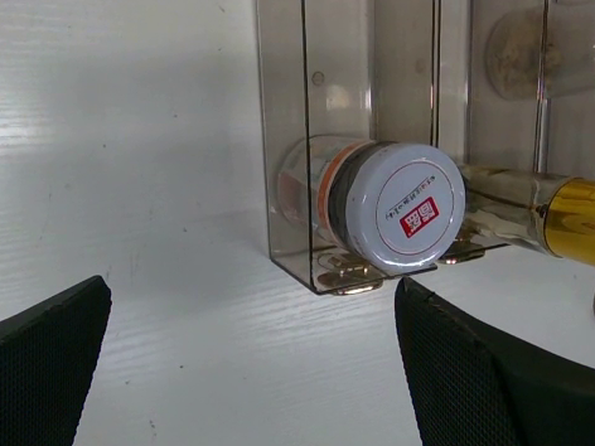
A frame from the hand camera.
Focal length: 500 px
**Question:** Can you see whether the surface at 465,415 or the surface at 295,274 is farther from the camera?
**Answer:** the surface at 295,274

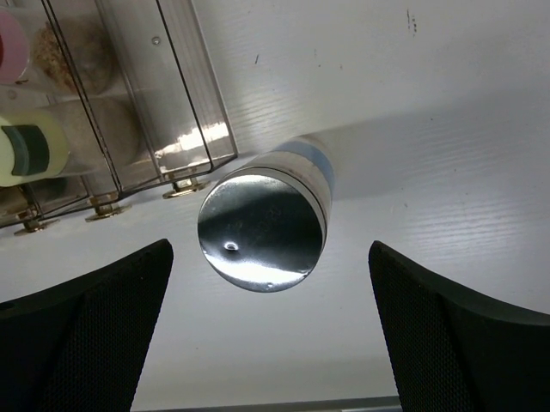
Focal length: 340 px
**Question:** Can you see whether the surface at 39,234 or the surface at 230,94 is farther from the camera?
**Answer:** the surface at 39,234

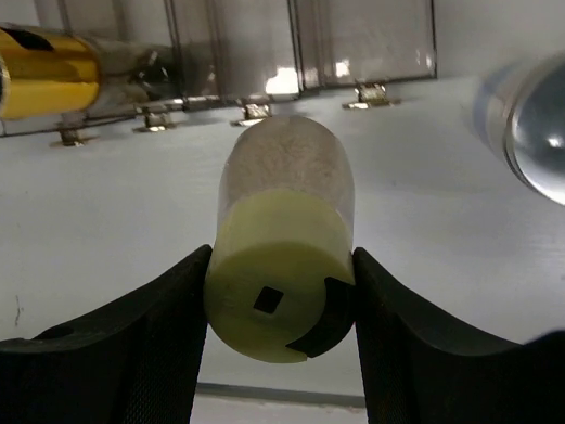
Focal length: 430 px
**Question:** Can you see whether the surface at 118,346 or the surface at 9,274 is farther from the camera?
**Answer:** the surface at 9,274

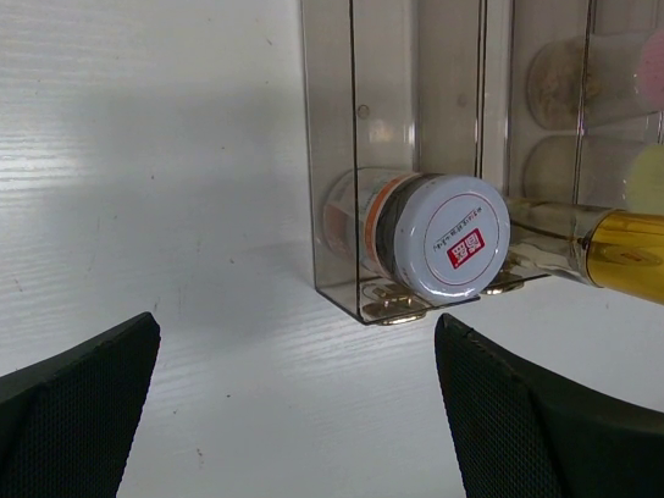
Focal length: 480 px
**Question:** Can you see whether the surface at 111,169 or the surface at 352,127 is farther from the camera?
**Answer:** the surface at 352,127

